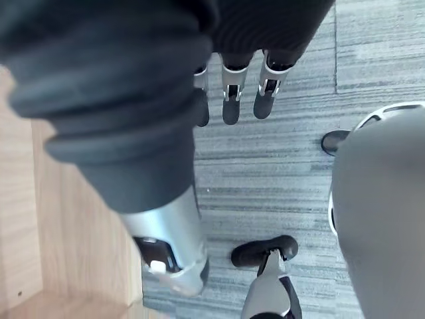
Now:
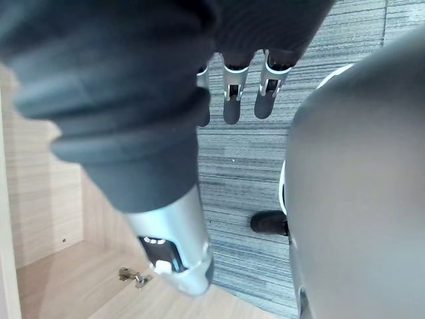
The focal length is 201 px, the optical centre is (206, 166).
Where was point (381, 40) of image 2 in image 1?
[334, 76]
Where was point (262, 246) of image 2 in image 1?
[244, 277]
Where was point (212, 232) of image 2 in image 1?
hidden
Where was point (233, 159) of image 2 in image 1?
[207, 189]
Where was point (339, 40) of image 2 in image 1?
[297, 77]
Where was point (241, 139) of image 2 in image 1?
[214, 169]
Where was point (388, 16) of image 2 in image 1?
[338, 55]
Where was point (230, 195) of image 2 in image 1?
[207, 226]
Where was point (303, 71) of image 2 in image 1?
hidden
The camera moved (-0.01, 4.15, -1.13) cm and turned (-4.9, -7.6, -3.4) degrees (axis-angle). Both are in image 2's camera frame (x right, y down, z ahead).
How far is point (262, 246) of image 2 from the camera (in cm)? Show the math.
In image 1: (244, 277)
Lens distortion: small
Corrected for the turn = (244, 277) rotated by (4.9, 7.6, 3.4) degrees = (264, 261)
Disparity in y = 261 - 246 = 15 px
Pixels from centre = 261 - 166 = 95 px
Depth = (focal length * move down - pixels from centre * move ahead) / disparity = (201 * 4.15 - 95 * (-1.13)) / 15 = (834.15 - (-107.35)) / 15 = 941.5 / 15 = 62.8 cm
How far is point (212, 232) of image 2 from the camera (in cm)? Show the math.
In image 1: hidden, so can't triangulate
Depth by eye ~ 67.8 cm
